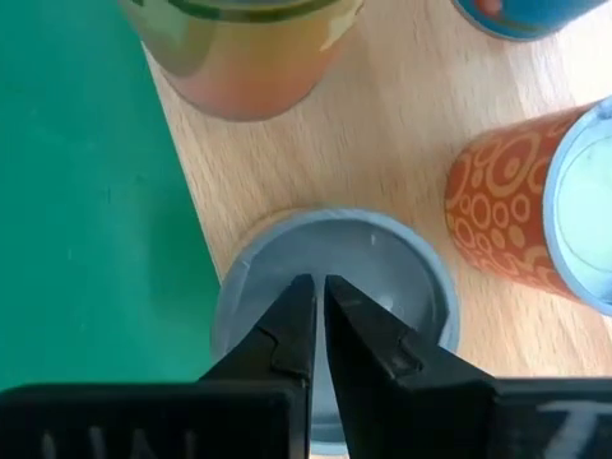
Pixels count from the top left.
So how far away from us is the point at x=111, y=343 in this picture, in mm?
roughly 197 millimeters

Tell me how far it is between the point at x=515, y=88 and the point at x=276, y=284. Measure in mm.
roughly 130 millimeters

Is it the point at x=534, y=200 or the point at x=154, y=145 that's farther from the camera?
the point at x=154, y=145

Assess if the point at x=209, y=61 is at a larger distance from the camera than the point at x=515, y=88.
no

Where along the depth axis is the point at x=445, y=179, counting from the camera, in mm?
roughly 171 millimeters

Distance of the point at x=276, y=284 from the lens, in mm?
roughly 121 millimeters

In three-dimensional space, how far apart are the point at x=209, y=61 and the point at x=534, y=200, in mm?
roughly 94 millimeters

